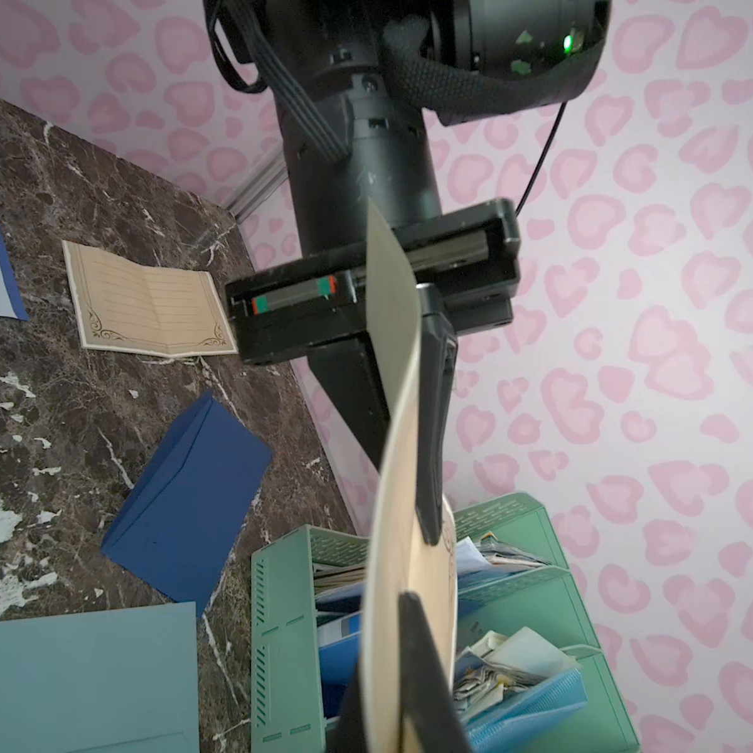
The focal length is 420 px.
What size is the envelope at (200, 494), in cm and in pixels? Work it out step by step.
Real span ≈ 20.8 cm
Endpoints: (147, 582), (242, 425)
Span in pixels = sqrt((242 - 147)^2 + (582 - 425)^2) = 184 px
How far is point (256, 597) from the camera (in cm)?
45.7
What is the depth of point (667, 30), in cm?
54.9
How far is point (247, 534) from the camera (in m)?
0.49
